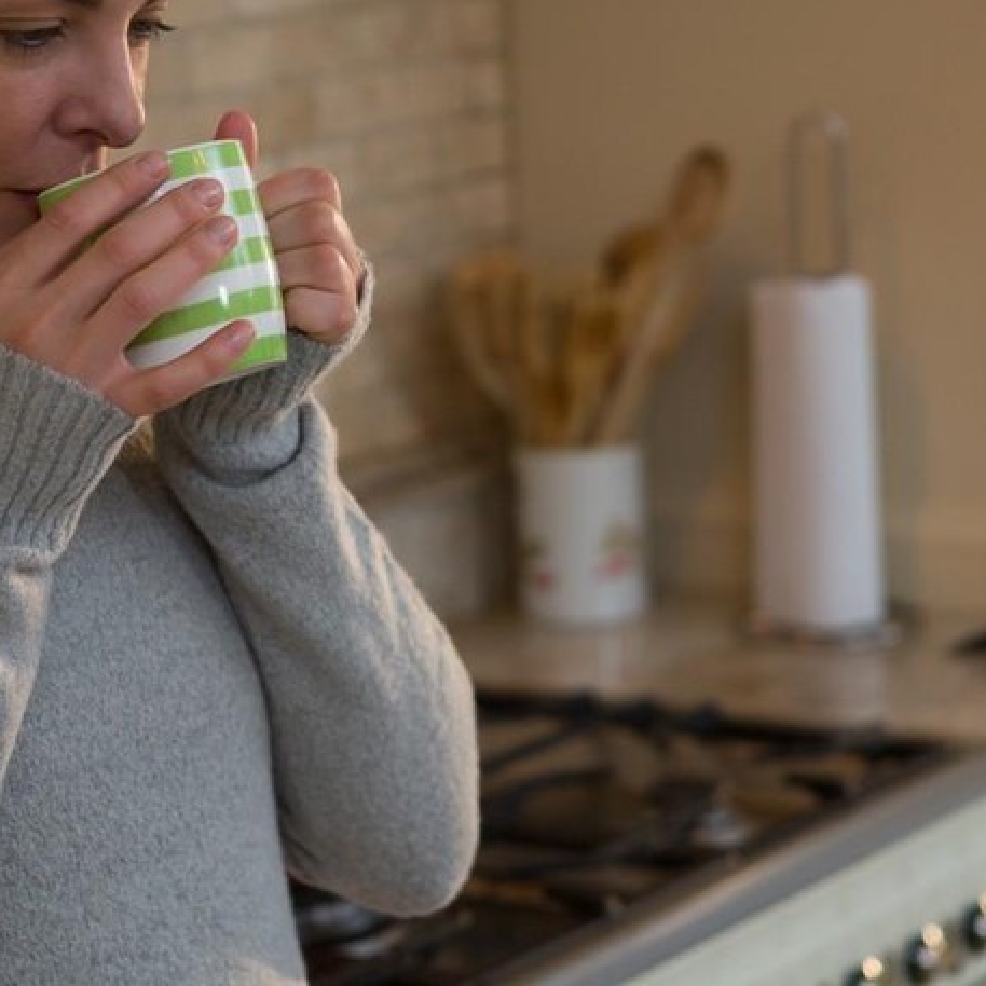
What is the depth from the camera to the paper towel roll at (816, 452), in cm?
246.3
